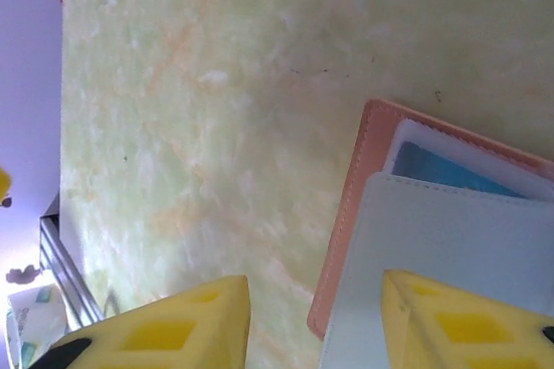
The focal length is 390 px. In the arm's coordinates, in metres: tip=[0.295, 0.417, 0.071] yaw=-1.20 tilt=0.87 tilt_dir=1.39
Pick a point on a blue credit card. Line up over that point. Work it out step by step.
Blue credit card: pixel (415, 162)
Going straight down, the gripper lands at: (393, 256)
Offset right in the picture ≈ 0.000 m
Offset up in the picture ≈ 0.027 m
Picture right, in the arm's axes = (cos(yaw), sin(yaw)) = (cos(-1.20), sin(-1.20)) = (0.362, -0.932)
Picture up, in the arm's axes = (-sin(yaw), cos(yaw)) = (0.932, 0.362)
Move = offset right × picture right + offset up × picture up = 0.000 × (0.362, -0.932) + 0.027 × (0.932, 0.362) = (0.025, 0.010) m
Target = tip + move = (0.295, 0.417) + (0.025, 0.010) = (0.320, 0.427) m
Distance to move = √(0.025² + 0.010²) = 0.027 m
Lined up to begin with (within 0.02 m)? 0.027 ≥ 0.02, so no
